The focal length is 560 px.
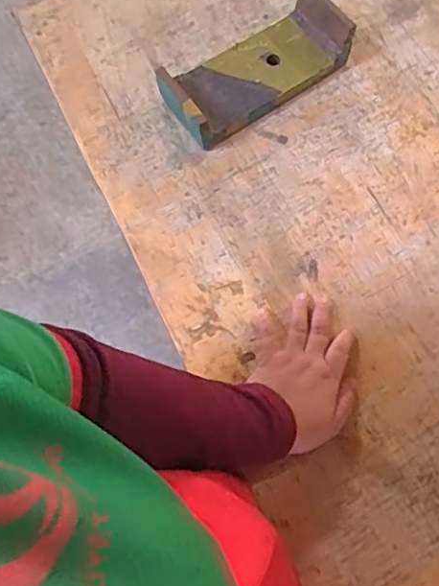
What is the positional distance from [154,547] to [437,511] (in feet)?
1.286

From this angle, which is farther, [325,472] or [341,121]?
[341,121]

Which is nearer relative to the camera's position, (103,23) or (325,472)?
(325,472)

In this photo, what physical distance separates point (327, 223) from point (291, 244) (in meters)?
0.048

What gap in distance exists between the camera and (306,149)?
65.8 cm

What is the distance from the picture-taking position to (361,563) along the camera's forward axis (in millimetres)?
539

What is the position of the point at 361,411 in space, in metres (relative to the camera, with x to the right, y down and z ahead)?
(0.143, 0.117, 0.567)

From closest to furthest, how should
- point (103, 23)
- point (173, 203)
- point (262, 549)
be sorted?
1. point (262, 549)
2. point (173, 203)
3. point (103, 23)

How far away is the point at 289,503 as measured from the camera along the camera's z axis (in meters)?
0.556

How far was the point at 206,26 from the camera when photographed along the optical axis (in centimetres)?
71.8

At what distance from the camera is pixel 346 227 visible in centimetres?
62.4

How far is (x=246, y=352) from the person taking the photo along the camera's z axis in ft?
1.963

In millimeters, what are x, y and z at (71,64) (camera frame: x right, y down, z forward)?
(-192, -297, 717)

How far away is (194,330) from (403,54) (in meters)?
0.451

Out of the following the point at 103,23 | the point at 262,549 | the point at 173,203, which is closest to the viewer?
the point at 262,549

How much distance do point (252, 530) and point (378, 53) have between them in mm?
584

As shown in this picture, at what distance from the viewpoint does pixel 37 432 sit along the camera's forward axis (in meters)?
0.235

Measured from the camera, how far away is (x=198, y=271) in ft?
2.066

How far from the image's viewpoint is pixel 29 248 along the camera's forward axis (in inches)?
59.31

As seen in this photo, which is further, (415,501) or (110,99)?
(110,99)

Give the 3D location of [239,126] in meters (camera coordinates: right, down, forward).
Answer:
(0.023, -0.206, 0.668)

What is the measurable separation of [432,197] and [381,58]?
0.213m

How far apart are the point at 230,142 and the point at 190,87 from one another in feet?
0.270
